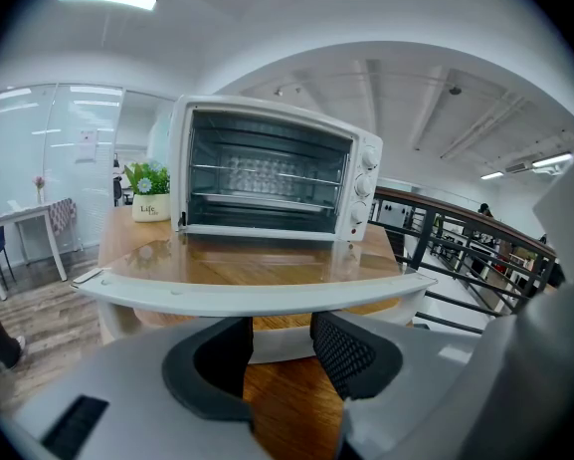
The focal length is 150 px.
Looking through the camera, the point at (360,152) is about 27.8 cm away.
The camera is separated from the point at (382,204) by 627.2 cm.
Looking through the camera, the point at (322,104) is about 322.0 cm away.
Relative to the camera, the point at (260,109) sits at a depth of 21.6 cm.
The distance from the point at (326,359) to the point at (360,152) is 34.3 cm.
